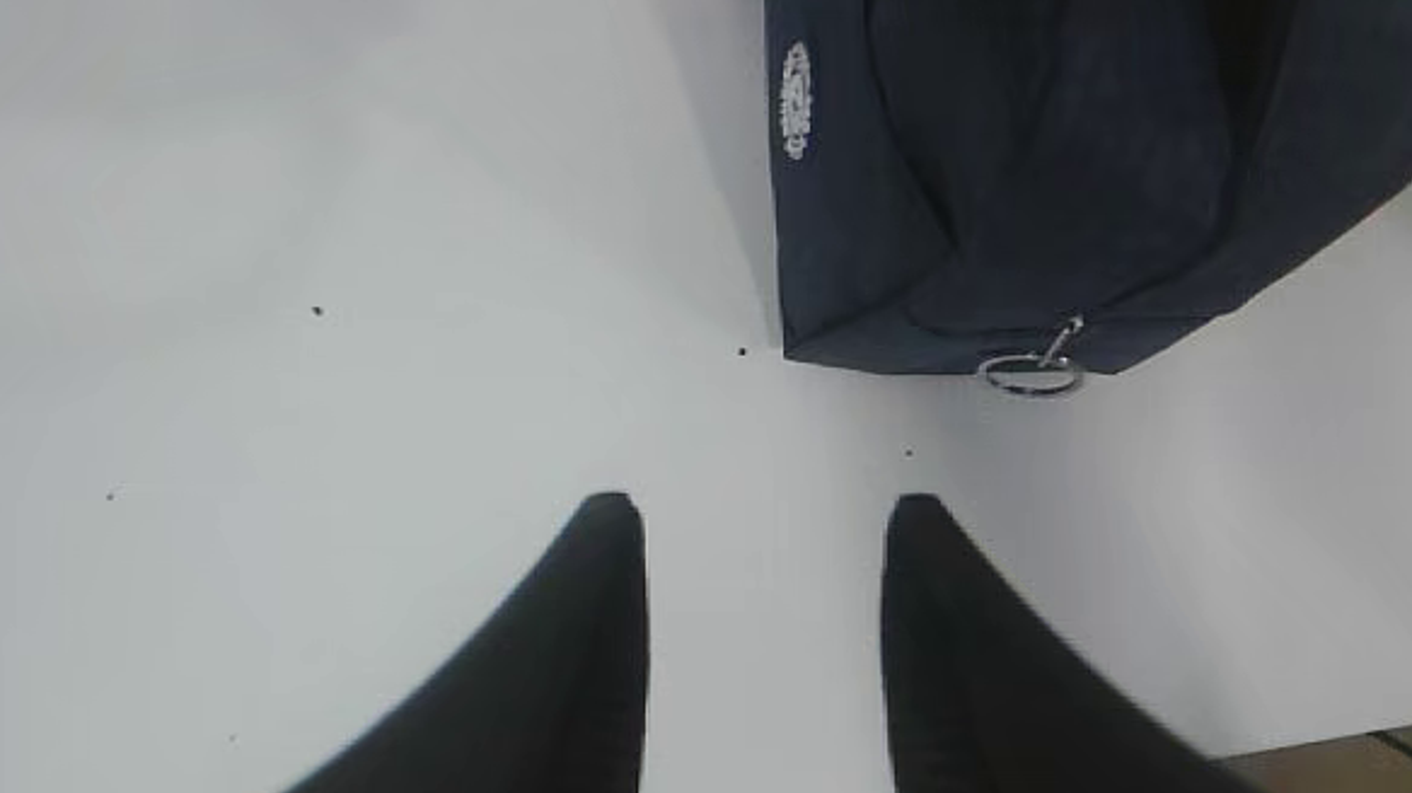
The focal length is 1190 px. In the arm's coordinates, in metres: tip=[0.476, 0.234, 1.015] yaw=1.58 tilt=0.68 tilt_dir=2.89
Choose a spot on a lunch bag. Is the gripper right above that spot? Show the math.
Lunch bag: pixel (1132, 44)
Spot straight below the gripper: (579, 602)
Offset right in the image ≈ 0.090 m
Offset up in the image ≈ 0.105 m
Image right, in the arm's axes = (cos(yaw), sin(yaw)) = (cos(1.58), sin(1.58)) = (-0.009, 1.000)
Image up, in the arm's axes = (-sin(yaw), cos(yaw)) = (-1.000, -0.009)
Move = offset right * image right + offset up * image up = 0.090 * (-0.009, 1.000) + 0.105 * (-1.000, -0.009) = (-0.106, 0.089) m
Target = tip + move = (0.476, 0.234) + (-0.106, 0.089) = (0.370, 0.323) m
Length of the move = sqrt((-0.106)^2 + 0.089^2) = 0.138 m
Lined up (within 0.02 m)? 0.138 >= 0.02, so no
